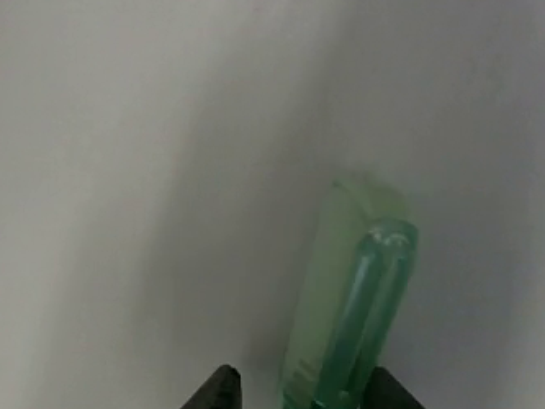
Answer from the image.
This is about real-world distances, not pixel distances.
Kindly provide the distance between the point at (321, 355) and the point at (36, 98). 8.3 cm
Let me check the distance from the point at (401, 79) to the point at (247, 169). 3.7 cm
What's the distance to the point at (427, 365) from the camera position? 14.2 cm
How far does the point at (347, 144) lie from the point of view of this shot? 13.3 cm
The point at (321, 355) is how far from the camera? 13.0 cm
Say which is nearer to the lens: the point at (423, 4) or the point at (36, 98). the point at (423, 4)
